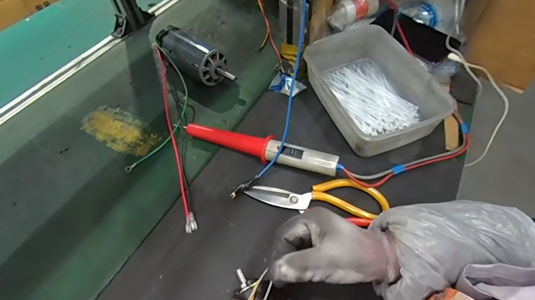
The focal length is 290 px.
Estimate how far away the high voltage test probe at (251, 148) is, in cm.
44.5
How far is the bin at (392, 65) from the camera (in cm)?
47.7
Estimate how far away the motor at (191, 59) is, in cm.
57.3
